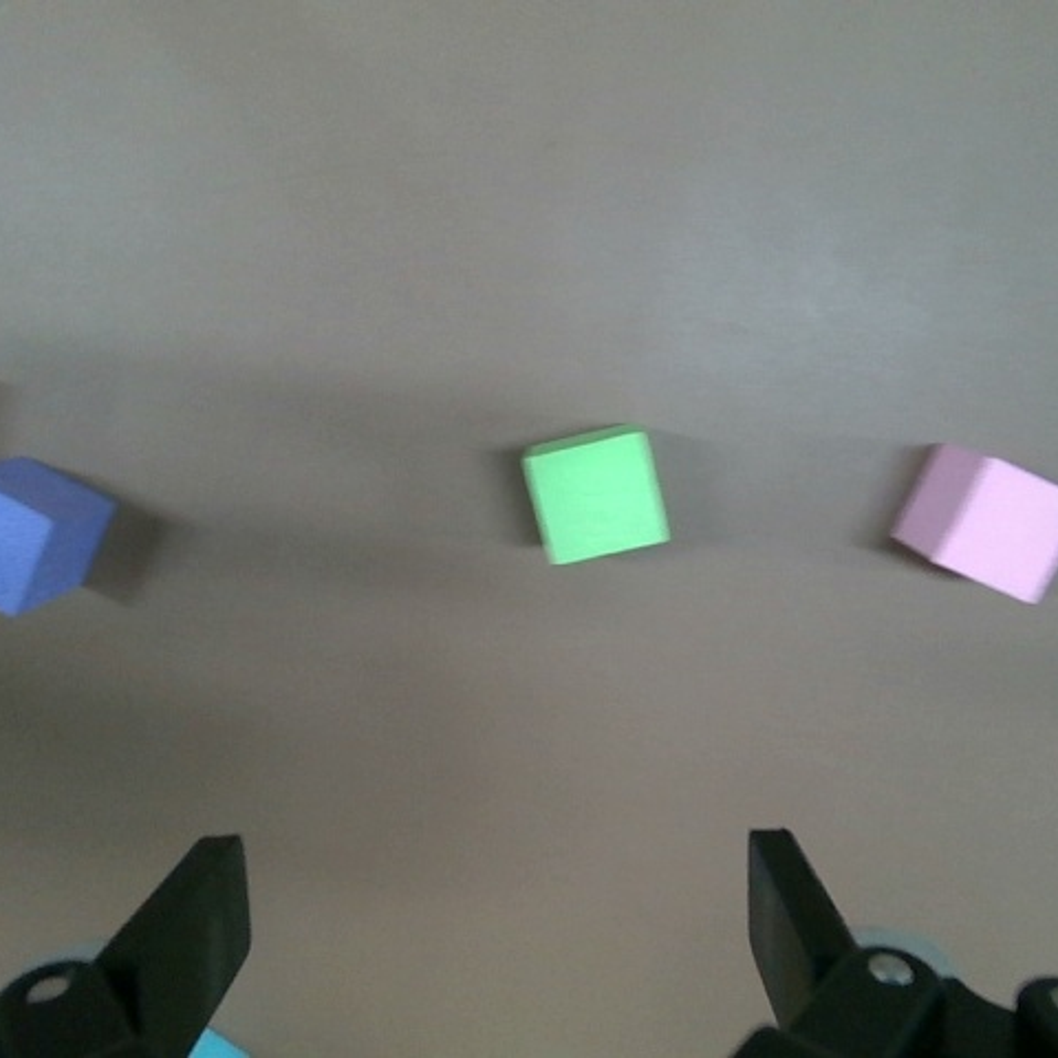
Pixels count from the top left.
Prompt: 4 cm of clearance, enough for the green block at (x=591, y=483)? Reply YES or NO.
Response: NO

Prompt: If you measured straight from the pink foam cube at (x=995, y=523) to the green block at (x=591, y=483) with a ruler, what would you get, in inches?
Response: approximately 8.2 in

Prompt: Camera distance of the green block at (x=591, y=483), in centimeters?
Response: approximately 43.5 cm

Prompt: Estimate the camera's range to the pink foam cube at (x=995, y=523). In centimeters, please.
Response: approximately 43.3 cm

